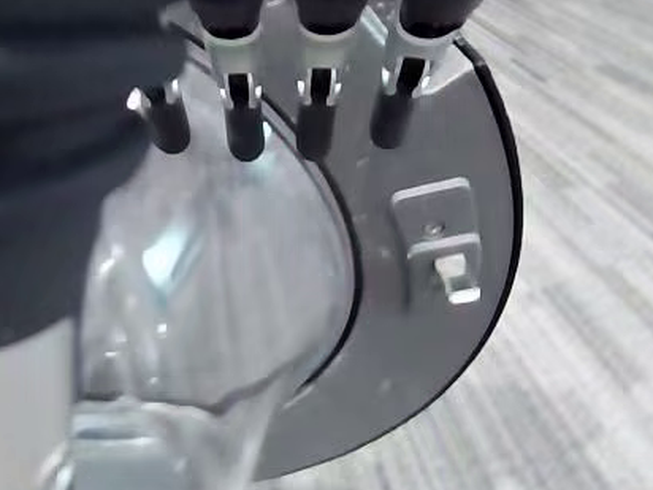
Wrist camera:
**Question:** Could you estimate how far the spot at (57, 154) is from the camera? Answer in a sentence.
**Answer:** Along the camera's viewing axis, the spot at (57, 154) is 2.5 inches out.

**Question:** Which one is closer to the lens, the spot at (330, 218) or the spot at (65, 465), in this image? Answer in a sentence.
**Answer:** When the spot at (330, 218) and the spot at (65, 465) are compared by distance to the camera, the closer is the spot at (65, 465).

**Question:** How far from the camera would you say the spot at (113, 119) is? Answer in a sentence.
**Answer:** The distance between the camera and the spot at (113, 119) comes out to 2.7 inches.

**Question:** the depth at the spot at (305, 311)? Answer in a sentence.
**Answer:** Measured from the camera, the spot at (305, 311) is 9.7 inches away.

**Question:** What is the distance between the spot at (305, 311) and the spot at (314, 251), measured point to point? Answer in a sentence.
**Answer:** The spot at (305, 311) and the spot at (314, 251) sit about 1.2 inches from each other.

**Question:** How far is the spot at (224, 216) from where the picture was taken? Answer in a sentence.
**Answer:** The camera sees the spot at (224, 216) at a depth of 8.9 inches.

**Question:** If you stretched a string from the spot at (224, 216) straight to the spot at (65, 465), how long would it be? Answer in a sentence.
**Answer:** Taking depth into account, the spot at (224, 216) and the spot at (65, 465) are 5.2 inches apart.

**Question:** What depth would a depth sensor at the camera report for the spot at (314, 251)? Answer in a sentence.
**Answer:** The camera is separated from the spot at (314, 251) by 9.5 inches.

